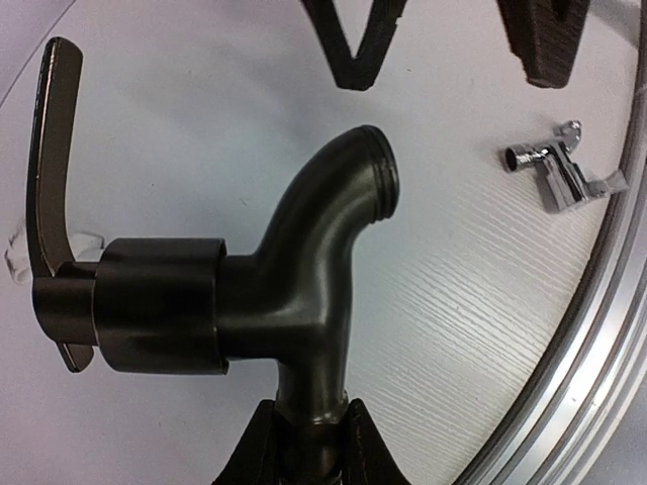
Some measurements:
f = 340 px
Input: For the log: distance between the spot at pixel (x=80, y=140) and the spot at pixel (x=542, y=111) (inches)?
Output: approx. 17.1 inches
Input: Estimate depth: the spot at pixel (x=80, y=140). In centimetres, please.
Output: approx. 29.2 centimetres
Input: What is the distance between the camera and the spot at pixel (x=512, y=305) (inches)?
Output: approx. 8.3 inches
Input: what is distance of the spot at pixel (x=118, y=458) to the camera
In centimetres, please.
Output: approx. 23.6 centimetres
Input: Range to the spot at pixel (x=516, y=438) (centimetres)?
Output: approx. 18.8 centimetres
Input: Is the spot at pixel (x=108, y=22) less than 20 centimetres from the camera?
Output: nope
